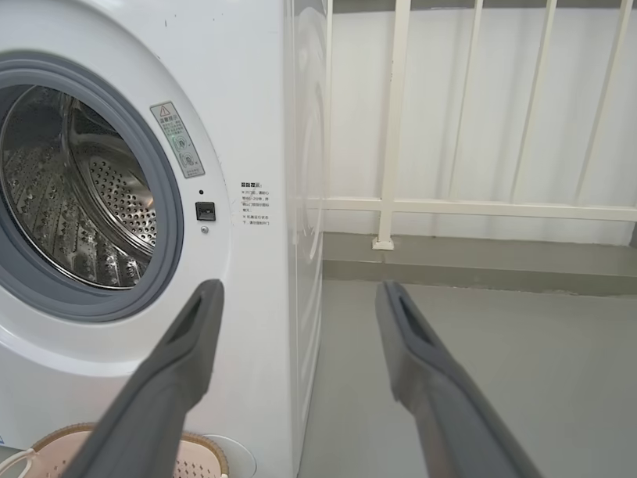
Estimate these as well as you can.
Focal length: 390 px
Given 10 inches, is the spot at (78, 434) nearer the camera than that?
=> No.
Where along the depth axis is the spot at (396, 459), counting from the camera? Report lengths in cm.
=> 67.0 centimetres.
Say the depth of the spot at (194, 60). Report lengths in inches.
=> 14.4 inches.
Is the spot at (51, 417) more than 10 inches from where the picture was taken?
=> Yes.
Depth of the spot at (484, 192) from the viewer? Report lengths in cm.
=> 142.1 centimetres.
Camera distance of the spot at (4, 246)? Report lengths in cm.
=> 52.1 centimetres.
